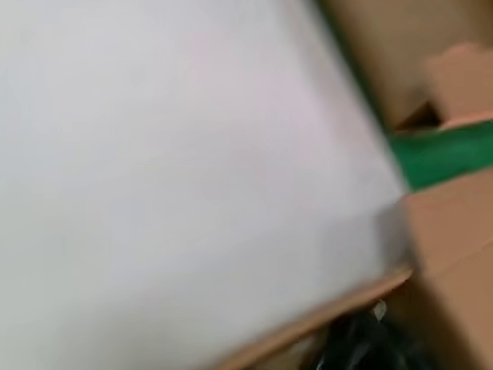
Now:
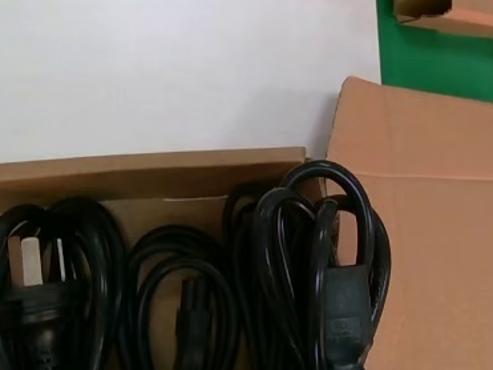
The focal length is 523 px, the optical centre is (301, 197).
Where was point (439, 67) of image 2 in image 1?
[437, 158]
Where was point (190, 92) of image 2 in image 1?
[277, 247]
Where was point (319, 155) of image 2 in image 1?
[388, 259]
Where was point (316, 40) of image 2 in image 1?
[348, 172]
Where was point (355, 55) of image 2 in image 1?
[379, 172]
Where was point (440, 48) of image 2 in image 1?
[431, 144]
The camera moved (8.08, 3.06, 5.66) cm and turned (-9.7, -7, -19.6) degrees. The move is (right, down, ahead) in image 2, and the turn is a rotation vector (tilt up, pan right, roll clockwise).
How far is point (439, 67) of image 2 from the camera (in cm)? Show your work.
Same point in image 1: (437, 158)
Lens distortion: small
Corrected for the turn = (437, 158) rotated by (9.7, 7, 19.6) degrees = (531, 128)
Parallax in x = 531 - 439 = 92 px
Pixels from centre = 531 - 301 = 230 px
Depth = (focal length * move right - pixels from centre * move ahead) / parallax = (523 * 8.08 - 230 * 5.66) / 92 = (4225.84 - 1301.8) / 92 = 2924.04 / 92 = 31.8 cm
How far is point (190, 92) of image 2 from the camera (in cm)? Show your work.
Same point in image 1: (277, 247)
Lens distortion: small
Corrected for the turn = (277, 247) rotated by (9.7, 7, 19.6) degrees = (340, 160)
Parallax in x = 340 - 190 = 150 px
Pixels from centre = 340 - 301 = 39 px
Depth = (focal length * move right - pixels from centre * move ahead) / parallax = (523 * 8.08 - 39 * 5.66) / 150 = (4225.84 - 220.74) / 150 = 4005.1 / 150 = 26.7 cm
